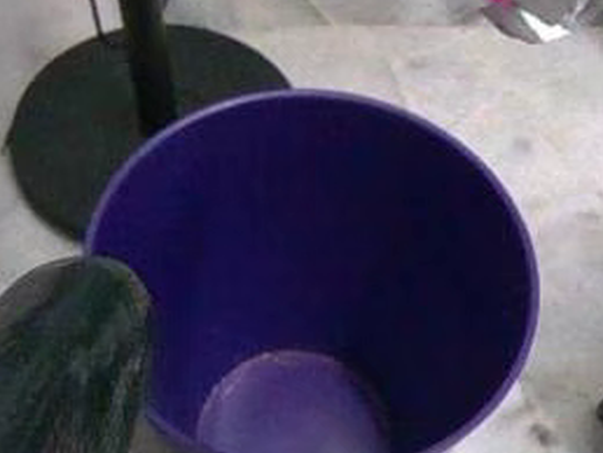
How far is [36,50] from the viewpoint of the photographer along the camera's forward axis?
104.1 centimetres

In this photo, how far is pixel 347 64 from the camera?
1058mm

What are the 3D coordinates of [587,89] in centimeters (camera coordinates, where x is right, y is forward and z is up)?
(32.6, 106.7, 15.5)

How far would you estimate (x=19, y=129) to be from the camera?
964mm

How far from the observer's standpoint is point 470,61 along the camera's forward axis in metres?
1.074

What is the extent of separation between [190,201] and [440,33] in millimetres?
532

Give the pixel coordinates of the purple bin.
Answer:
(319, 307)

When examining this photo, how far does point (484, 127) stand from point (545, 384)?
0.301 metres

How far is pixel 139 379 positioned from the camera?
0.099 meters

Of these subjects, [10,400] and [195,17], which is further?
[195,17]

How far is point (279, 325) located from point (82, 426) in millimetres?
760

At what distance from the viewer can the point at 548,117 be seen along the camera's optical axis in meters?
1.039

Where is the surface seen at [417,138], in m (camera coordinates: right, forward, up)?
(0.079, 0.643, 0.059)

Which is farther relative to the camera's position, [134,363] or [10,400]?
[134,363]

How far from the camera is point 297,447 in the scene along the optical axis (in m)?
0.809

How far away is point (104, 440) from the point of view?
8.4 centimetres

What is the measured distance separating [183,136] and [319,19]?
51.0 centimetres
